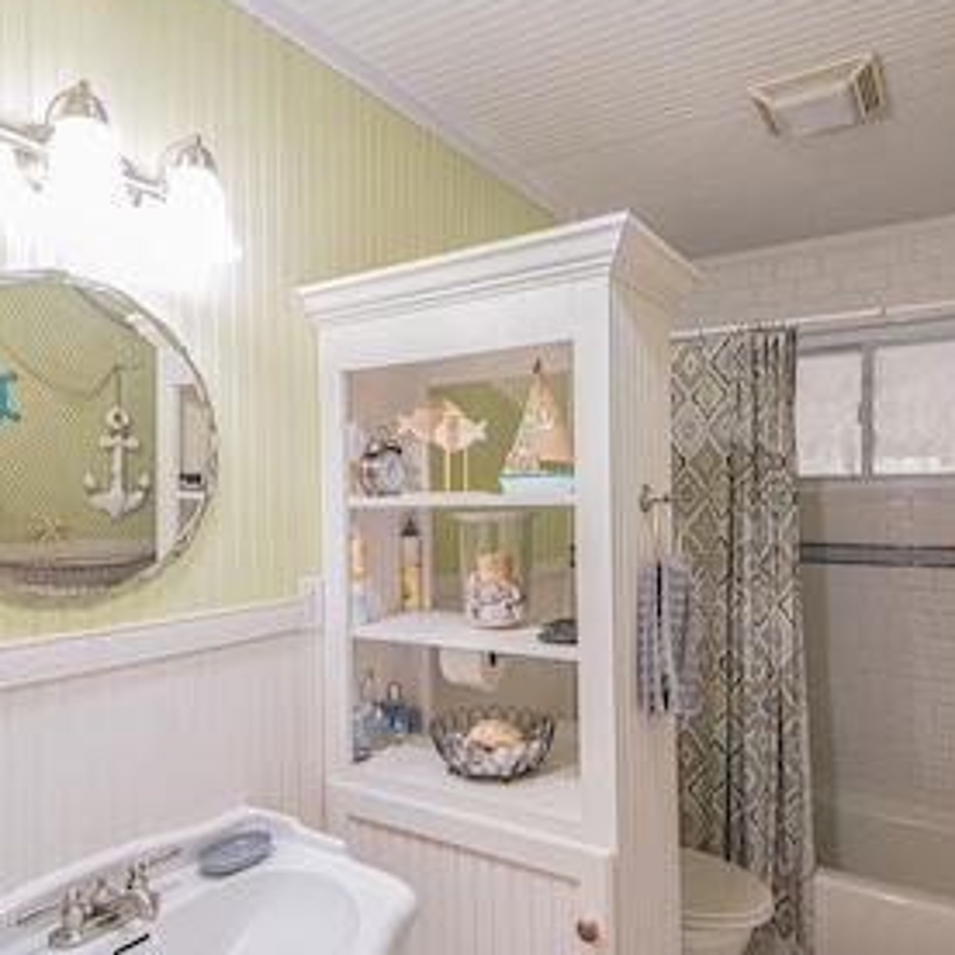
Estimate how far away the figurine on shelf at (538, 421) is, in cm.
153.0
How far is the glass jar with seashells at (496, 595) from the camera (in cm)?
160.0
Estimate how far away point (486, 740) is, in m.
1.577
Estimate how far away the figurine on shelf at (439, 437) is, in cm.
177.1
